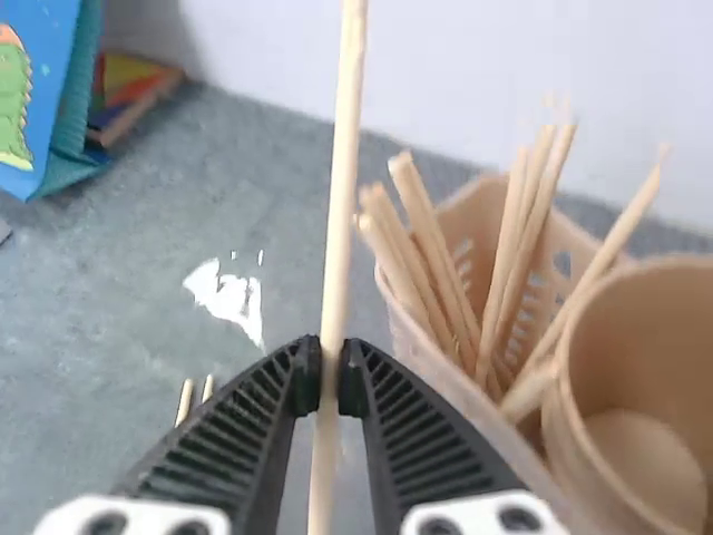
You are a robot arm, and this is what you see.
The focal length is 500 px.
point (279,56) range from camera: 0.459 m.
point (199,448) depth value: 0.091 m.
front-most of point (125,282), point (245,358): Point (245,358).
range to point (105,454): 0.331 m.
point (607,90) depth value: 0.332 m.
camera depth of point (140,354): 0.373 m.
